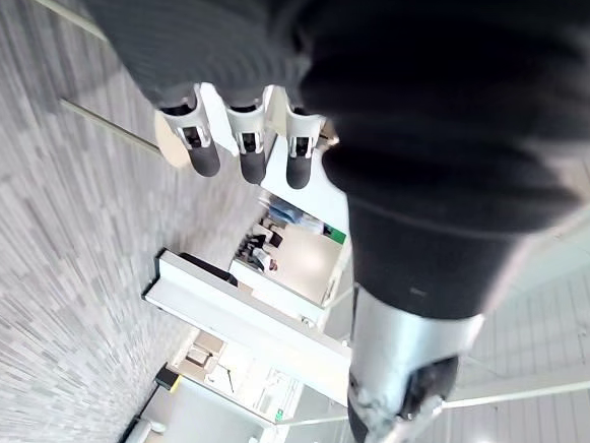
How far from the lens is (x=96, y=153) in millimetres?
1335

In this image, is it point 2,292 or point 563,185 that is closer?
point 563,185

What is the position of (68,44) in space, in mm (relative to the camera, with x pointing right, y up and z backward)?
(-700, 546, -963)

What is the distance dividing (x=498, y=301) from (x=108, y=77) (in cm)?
142.8

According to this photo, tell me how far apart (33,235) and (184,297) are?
1685 mm

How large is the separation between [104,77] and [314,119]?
51.27 inches

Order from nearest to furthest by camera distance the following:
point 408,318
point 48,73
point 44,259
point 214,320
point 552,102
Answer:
point 552,102 < point 408,318 < point 48,73 < point 44,259 < point 214,320

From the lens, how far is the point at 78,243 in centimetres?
155.6

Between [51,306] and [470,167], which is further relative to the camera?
[51,306]

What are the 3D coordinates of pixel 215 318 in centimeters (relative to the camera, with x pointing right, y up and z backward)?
(-73.9, -89.8, -279.7)

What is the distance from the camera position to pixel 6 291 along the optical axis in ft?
4.160

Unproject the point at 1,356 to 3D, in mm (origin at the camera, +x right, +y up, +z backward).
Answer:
(-1434, -657, -1444)

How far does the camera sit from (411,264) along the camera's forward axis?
0.096 m

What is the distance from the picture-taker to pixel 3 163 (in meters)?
0.979

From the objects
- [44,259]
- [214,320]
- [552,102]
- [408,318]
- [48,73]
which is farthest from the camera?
[214,320]

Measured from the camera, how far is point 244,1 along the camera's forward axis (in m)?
0.064

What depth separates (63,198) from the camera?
1300mm

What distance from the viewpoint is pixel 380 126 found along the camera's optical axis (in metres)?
0.078

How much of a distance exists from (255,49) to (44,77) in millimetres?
1216

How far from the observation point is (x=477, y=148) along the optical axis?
72 millimetres

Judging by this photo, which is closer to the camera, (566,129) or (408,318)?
(566,129)

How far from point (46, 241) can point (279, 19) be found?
1.685m

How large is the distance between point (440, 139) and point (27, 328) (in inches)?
82.72
